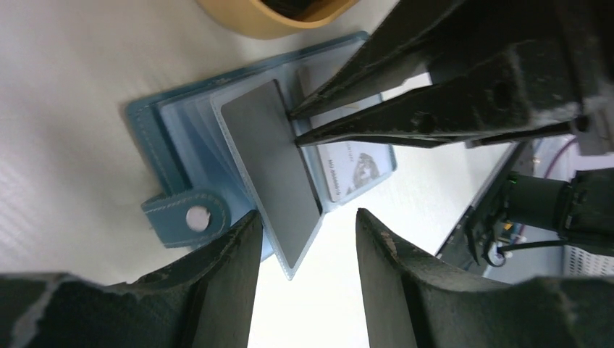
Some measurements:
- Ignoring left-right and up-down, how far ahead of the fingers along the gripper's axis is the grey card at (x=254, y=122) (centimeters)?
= 2.8
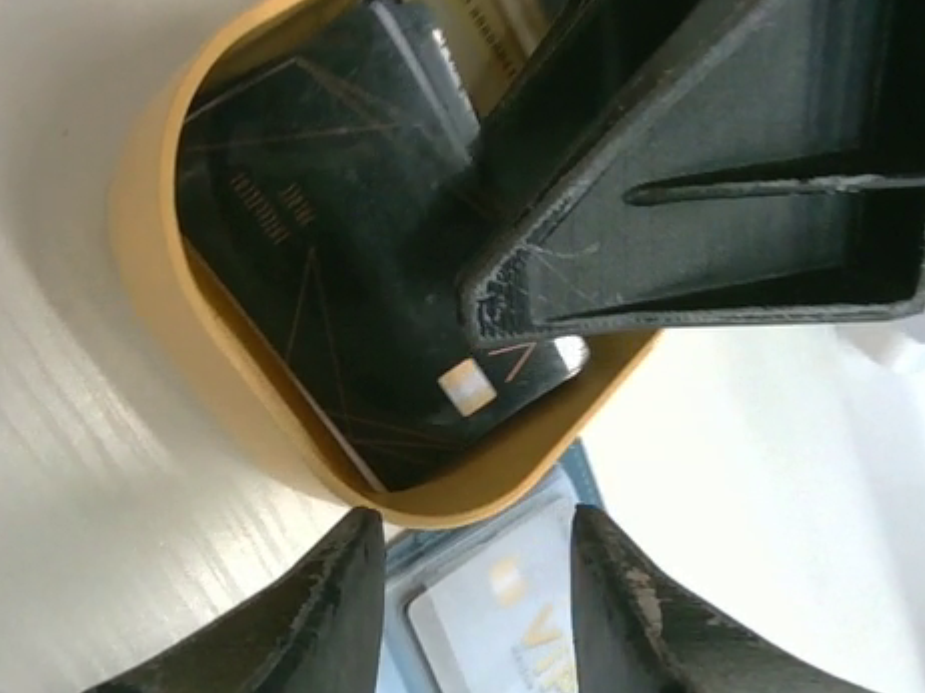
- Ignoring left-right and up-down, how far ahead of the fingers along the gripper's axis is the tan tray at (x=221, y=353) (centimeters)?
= 1.4
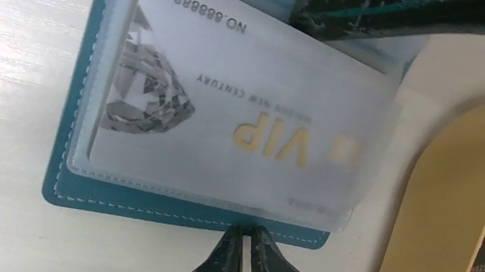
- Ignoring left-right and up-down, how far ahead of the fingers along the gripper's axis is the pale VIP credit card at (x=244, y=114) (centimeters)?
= 1.1
